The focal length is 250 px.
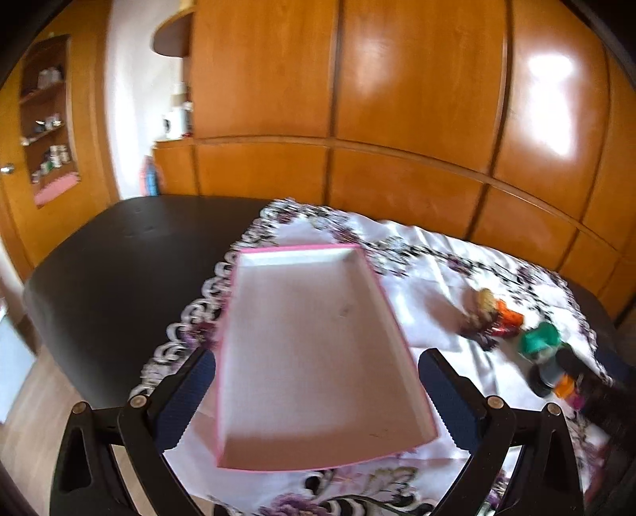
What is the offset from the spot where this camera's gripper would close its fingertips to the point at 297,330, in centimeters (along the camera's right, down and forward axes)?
(-2.2, 2.8, 15.4)

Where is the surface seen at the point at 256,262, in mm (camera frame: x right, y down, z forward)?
(-94, -24, 374)

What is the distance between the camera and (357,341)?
277 mm

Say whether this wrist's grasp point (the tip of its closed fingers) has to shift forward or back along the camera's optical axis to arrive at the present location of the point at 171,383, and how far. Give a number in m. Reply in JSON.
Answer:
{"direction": "back", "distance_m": 0.058}

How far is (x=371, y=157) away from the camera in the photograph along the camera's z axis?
494mm

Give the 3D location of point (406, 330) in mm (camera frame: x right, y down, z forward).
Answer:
(115, 68, 294)

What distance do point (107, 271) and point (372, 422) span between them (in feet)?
1.704

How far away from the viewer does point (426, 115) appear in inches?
15.68

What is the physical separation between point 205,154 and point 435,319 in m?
0.674

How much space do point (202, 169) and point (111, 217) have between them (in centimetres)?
33.2

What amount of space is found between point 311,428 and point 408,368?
4.47 inches

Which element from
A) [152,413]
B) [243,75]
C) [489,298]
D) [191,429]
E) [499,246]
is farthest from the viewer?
[499,246]

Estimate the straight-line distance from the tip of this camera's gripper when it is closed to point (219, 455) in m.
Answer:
0.136

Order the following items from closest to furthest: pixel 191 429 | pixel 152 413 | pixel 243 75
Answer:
pixel 152 413, pixel 191 429, pixel 243 75

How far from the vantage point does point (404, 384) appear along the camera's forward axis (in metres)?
0.232

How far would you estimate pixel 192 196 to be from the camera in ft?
2.060

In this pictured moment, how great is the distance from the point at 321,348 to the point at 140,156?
168.4cm

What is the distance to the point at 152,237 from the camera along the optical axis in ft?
1.482

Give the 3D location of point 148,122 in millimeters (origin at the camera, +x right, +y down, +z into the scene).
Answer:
(-998, -929, 974)

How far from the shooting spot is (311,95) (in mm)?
429

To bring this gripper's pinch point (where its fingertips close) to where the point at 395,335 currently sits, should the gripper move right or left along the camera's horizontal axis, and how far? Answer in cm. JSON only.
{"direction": "right", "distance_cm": 8.9}

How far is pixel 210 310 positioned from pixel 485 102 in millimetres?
667

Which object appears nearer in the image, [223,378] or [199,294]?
[223,378]

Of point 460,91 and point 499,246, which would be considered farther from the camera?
point 499,246

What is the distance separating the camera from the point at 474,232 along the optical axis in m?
0.533

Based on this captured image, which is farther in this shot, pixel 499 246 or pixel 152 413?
pixel 499 246

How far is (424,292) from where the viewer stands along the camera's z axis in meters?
0.354
